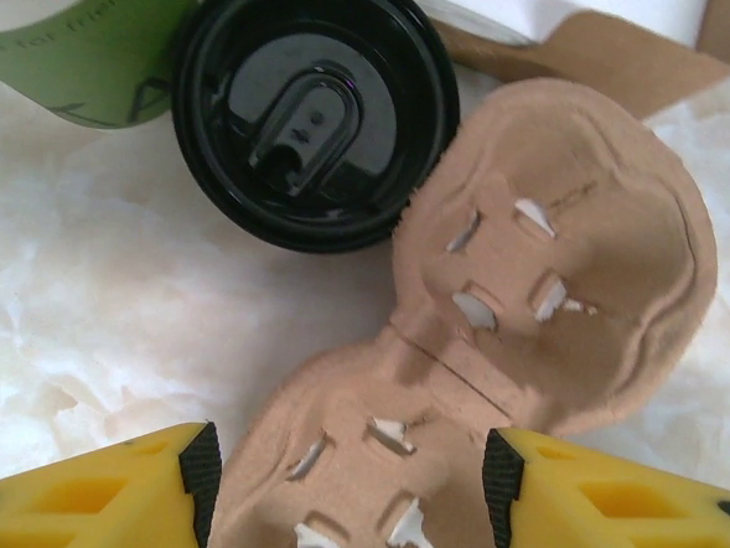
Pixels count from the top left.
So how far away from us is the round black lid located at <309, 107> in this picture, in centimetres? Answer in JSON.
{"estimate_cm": 16}

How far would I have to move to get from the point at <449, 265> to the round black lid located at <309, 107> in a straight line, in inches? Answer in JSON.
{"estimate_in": 3}

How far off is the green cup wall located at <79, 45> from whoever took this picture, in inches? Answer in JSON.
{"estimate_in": 4}

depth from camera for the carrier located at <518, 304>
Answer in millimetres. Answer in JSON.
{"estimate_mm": 206}

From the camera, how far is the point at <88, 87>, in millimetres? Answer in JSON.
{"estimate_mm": 131}

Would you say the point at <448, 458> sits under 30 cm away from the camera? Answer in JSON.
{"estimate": true}

